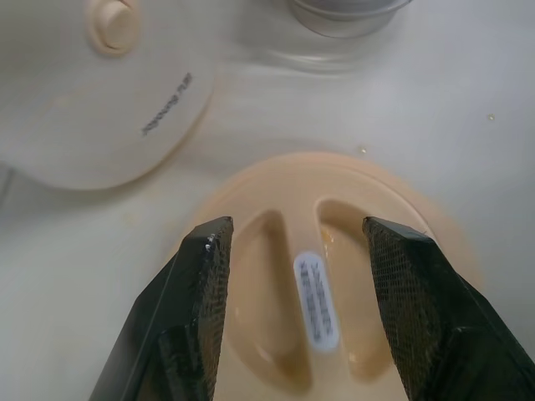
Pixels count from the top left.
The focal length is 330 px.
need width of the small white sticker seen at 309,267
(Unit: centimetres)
1.2 centimetres
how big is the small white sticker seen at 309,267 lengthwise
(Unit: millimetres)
39 millimetres
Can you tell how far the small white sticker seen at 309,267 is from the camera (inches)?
5.3 inches
